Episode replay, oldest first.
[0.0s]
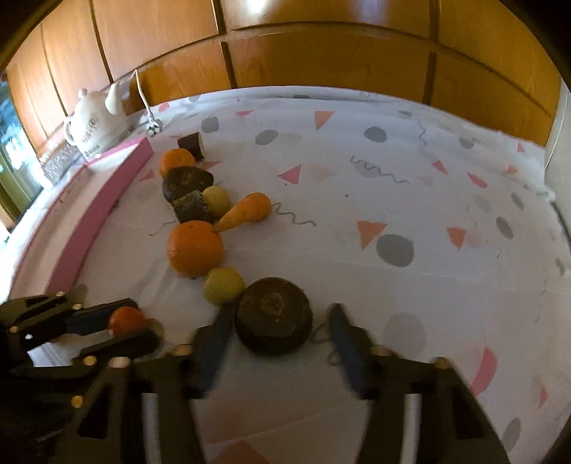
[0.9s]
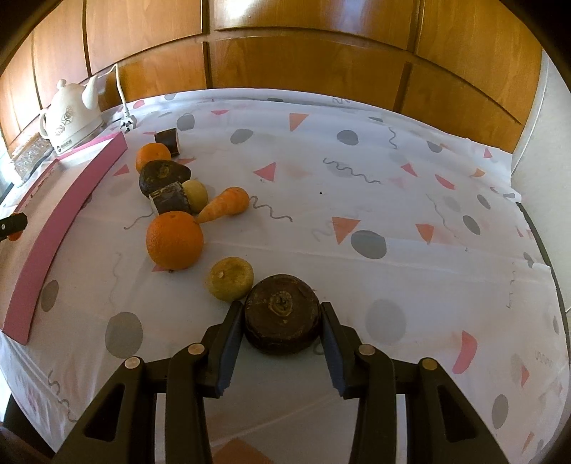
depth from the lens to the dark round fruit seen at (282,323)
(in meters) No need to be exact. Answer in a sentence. The dark round fruit seen at (282,323) lies at roughly 0.10 m from the camera.
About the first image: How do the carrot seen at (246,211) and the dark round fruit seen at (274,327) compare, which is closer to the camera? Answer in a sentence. Checking the carrot seen at (246,211) against the dark round fruit seen at (274,327), the one with less depth is the dark round fruit.
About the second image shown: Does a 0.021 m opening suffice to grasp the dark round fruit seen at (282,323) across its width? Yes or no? no
